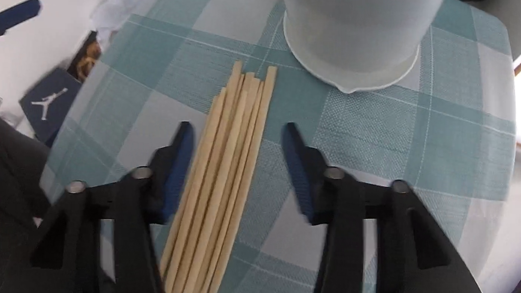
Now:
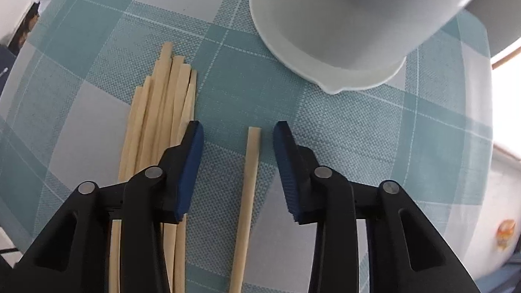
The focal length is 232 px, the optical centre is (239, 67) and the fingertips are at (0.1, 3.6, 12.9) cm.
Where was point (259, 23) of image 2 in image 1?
[290, 42]
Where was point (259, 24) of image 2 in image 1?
[290, 42]
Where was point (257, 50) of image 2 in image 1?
[291, 63]
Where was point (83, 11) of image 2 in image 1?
[150, 37]
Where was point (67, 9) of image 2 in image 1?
[136, 35]
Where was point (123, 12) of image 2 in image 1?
[184, 38]
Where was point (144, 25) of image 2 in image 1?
[202, 48]
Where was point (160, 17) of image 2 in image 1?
[215, 41]
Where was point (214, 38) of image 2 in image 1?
[258, 56]
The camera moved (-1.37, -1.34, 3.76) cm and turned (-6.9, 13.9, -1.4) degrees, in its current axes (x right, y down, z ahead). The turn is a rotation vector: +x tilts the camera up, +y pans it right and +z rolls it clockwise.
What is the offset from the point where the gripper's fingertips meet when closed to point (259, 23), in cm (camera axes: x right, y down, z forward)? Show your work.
In image 1: (290, 42)
Lens distortion: too large to triangulate
Estimated depth ≈ 13.7 cm
Right of the camera = (x − centre x) × depth ÷ focal length = (259 − 239) × 13.7 ÷ 232 = 1.2 cm
Down from the camera = (y − centre y) × depth ÷ focal length = (23 − 67) × 13.7 ÷ 232 = -2.6 cm
From the fingertips = (right, down, depth) − fingertips = (1.2, -2.6, 13.7) − (0.1, 3.6, 12.9) = (1.1, -6.2, 0.8) cm
Between the fingers? no
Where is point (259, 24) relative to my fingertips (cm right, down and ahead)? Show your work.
In image 1: (290, 42)
Lens distortion: too large to triangulate
Estimated depth ≈ 13.7 cm
Right of the camera = (x − centre x) × depth ÷ focal length = (259 − 239) × 13.7 ÷ 232 = 1.2 cm
Down from the camera = (y − centre y) × depth ÷ focal length = (24 − 67) × 13.7 ÷ 232 = -2.5 cm
From the fingertips = (right, down, depth) − fingertips = (1.2, -2.5, 13.7) − (0.1, 3.6, 12.9) = (1.1, -6.1, 0.8) cm
Between the fingers? no
